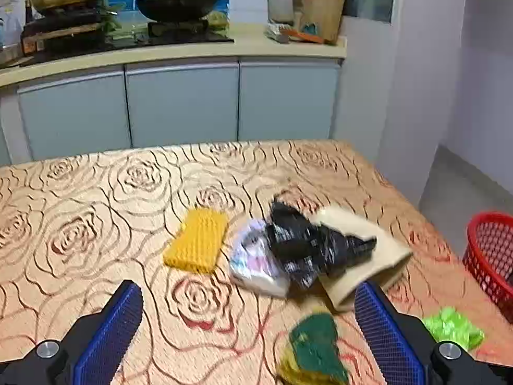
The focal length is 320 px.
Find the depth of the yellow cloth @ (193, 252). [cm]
28.9 cm
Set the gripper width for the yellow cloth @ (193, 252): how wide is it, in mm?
43 mm
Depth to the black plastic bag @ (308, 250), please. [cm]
24.1 cm
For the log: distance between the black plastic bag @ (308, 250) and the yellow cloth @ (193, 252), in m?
0.108 m
